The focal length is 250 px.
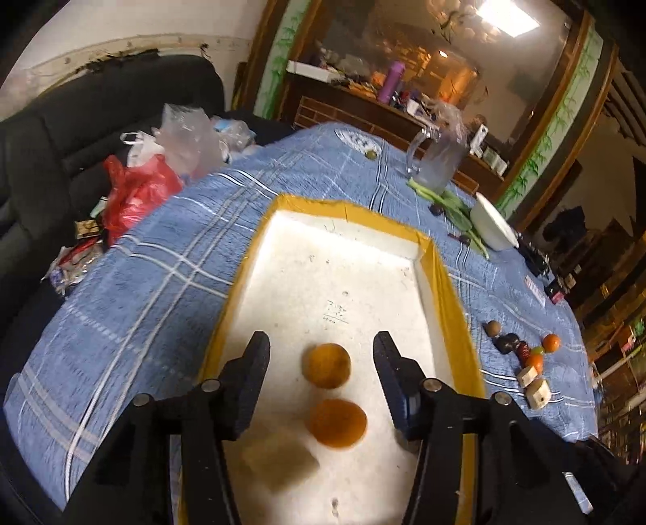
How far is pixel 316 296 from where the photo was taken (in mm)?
218

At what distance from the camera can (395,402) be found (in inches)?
3.14

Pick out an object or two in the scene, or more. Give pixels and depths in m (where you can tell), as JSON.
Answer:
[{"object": "dull orange fruit", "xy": [326, 366], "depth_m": 0.155}, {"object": "blue checked tablecloth", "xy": [162, 283], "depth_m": 0.162}, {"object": "pale blurred block", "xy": [283, 458]}, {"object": "white tray", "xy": [444, 283], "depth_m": 0.236}]

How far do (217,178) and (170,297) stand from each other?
170 millimetres

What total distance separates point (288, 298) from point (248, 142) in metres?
0.892

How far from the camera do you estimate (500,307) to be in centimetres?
31.5

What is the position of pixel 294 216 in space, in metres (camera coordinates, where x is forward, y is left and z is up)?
(0.261, 0.029, 0.060)

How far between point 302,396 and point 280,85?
1.394 metres

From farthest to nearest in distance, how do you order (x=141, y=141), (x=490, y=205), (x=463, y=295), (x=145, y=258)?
(x=141, y=141) → (x=490, y=205) → (x=463, y=295) → (x=145, y=258)

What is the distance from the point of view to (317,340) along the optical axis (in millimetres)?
190

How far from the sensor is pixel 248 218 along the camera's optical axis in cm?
24.4

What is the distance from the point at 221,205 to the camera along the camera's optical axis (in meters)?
0.240

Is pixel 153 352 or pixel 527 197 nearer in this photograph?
pixel 153 352

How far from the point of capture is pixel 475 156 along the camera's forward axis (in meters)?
0.927

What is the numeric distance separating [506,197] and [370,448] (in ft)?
4.991

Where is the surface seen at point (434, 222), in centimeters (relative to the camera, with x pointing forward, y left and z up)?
(40.8, -20.3, 9.0)

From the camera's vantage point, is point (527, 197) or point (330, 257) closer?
point (330, 257)

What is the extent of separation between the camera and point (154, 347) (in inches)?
5.16
